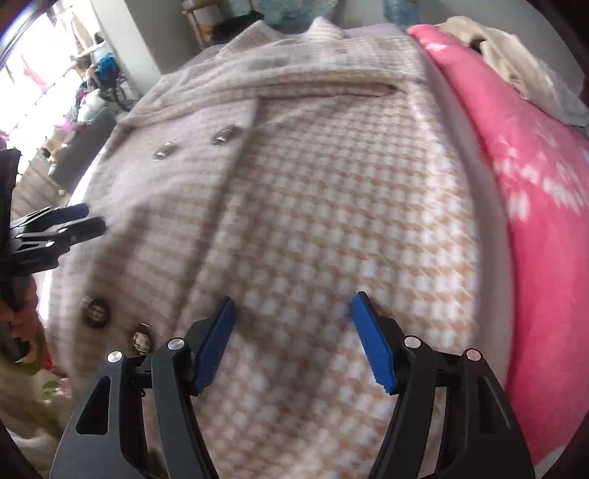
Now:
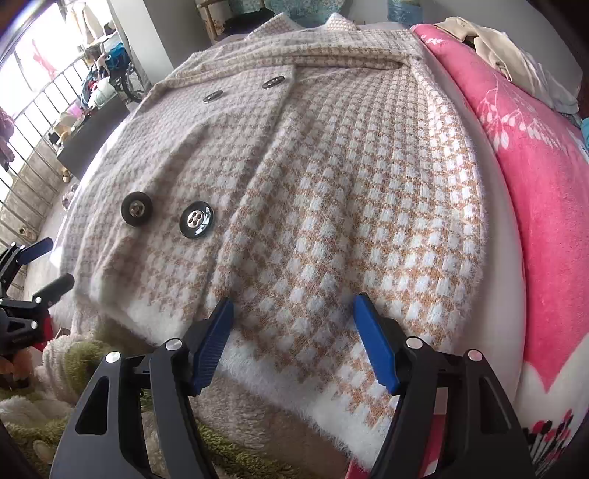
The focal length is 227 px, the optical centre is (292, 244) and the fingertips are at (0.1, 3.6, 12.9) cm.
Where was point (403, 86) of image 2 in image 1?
[395, 126]
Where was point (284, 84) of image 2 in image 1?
[235, 140]
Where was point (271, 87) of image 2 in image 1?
[220, 144]
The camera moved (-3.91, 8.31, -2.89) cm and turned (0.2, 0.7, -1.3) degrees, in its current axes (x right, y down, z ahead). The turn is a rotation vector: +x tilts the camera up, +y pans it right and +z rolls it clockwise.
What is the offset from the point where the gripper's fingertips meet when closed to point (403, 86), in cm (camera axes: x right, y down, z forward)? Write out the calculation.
Match in image 1: (395, 126)
Lens distortion: too large to triangulate
Depth by eye ≈ 18.7 cm
Right of the camera ≈ 12.6 cm
Down from the camera ≈ -17.8 cm
From the fingertips = (right, down, depth) − fingertips = (12.6, -17.8, 18.7) − (0.1, 3.6, 12.9) = (12.5, -21.4, 5.8) cm
Is that point where the fingertips would close? no
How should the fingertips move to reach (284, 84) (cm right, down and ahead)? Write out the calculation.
Match in image 1: (235, 140)
Lens distortion: too large to triangulate
Depth by eye ≈ 19.7 cm
Right of the camera ≈ -0.8 cm
Down from the camera ≈ -16.8 cm
From the fingertips = (right, down, depth) − fingertips = (-0.8, -16.8, 19.7) − (0.1, 3.6, 12.9) = (-0.9, -20.4, 6.8) cm
Is that point where the fingertips would close? no
